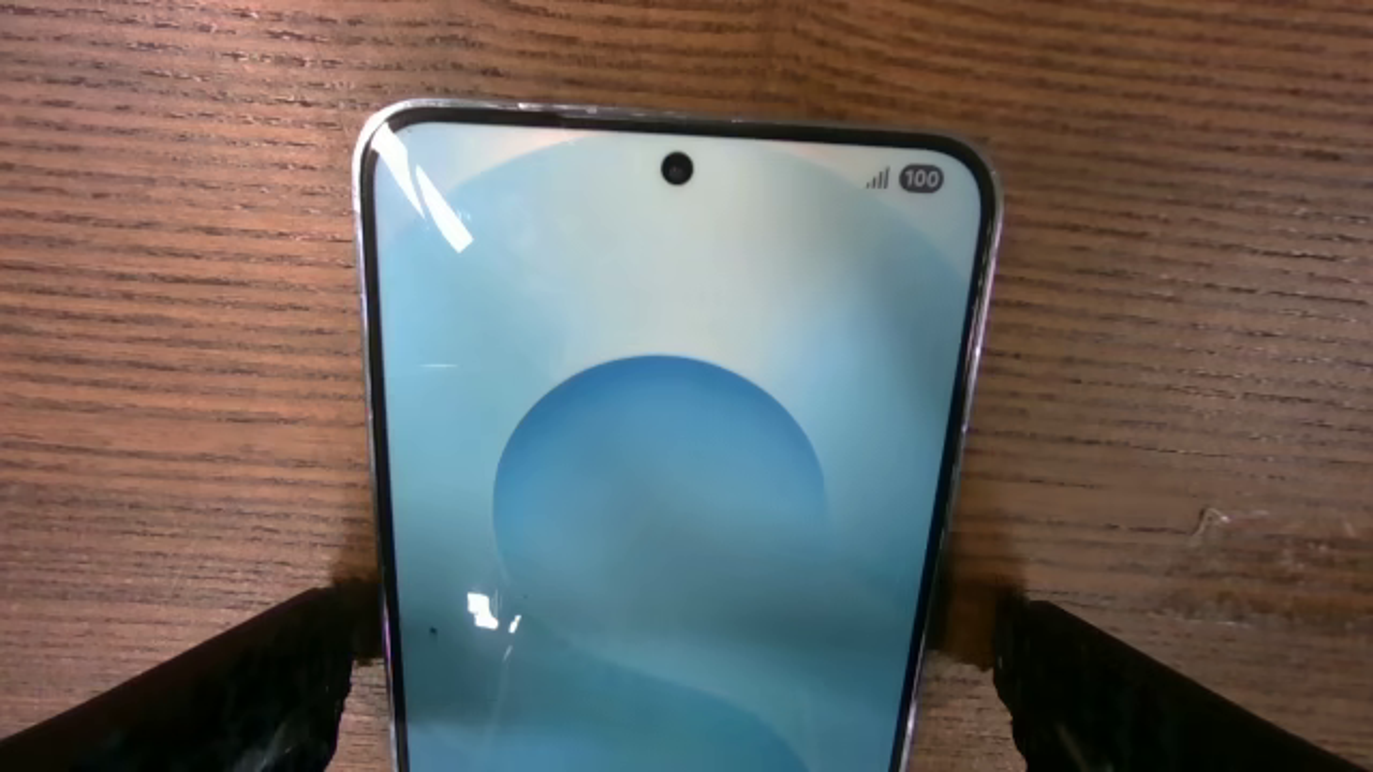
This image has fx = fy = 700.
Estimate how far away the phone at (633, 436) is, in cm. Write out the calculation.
True span ≈ 7.7 cm
Opposite edges: (372, 436), (962, 436)
Span in the image = 962 - 372 = 590 px
Depth = focal length × true span / span in the image = 700 × 7.7 / 590 = 9.1 cm
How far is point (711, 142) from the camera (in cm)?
8.2
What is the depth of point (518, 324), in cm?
8.6
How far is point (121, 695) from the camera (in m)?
0.06
